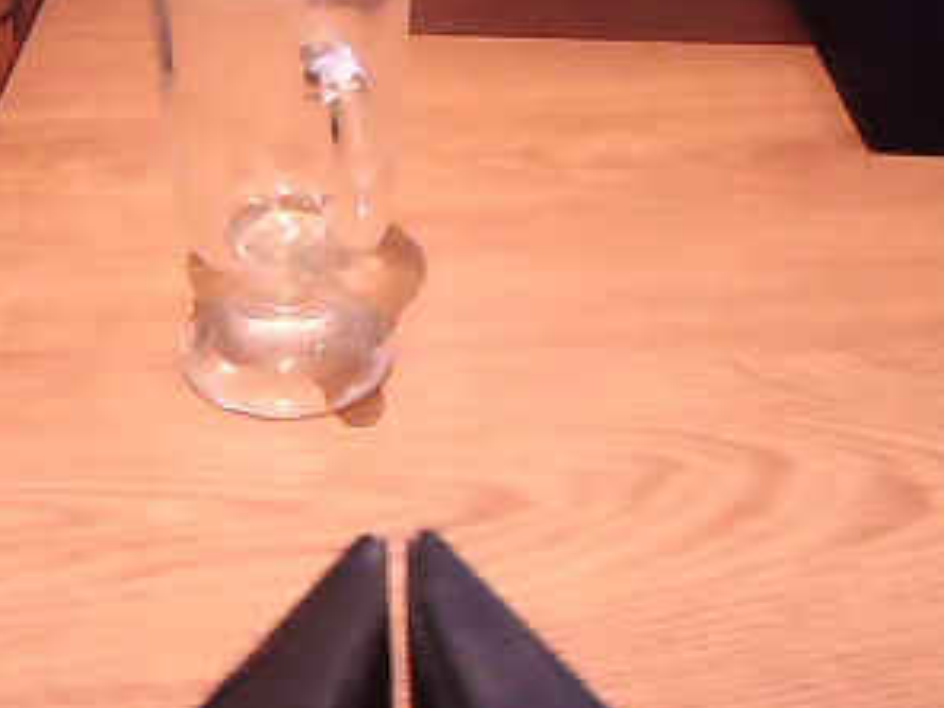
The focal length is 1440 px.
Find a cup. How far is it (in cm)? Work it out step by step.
Pixel: (266, 189)
Edge pixels: (166, 139), (395, 158)
Size in pixels = sqrt((395 - 166)^2 + (158 - 139)^2) = 230 px
Physical size ≈ 5.0 cm
Depth = focal length * physical size / size in pixels = 1440 * 5.0 / 230 = 31.3 cm
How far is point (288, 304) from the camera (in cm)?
34.5
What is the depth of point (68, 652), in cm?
28.4
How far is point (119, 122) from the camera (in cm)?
47.8
